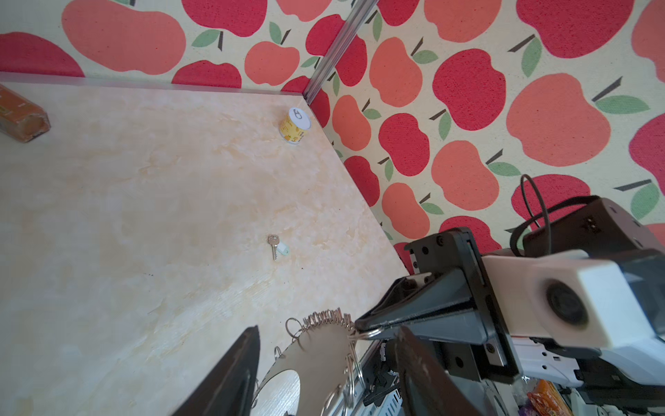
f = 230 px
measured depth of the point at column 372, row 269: 65.7 cm.
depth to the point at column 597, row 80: 44.9 cm.
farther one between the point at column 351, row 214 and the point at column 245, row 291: The point at column 351, row 214.
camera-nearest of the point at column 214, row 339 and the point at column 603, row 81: The point at column 214, row 339.
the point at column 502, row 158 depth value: 57.1 cm.
